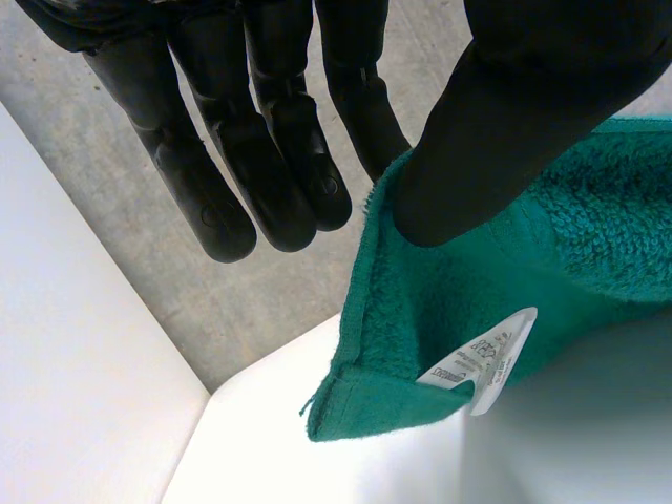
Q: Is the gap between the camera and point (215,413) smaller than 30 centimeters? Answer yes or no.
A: No.
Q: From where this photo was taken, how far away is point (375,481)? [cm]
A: Approximately 30.1 centimeters.
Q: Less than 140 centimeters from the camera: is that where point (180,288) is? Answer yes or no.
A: Yes.
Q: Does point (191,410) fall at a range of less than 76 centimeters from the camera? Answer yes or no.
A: Yes.
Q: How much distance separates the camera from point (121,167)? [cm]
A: Close to 60.3 centimeters.
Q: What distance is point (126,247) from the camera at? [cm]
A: Depth: 62.4 centimeters.
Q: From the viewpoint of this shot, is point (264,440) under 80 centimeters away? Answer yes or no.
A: Yes.
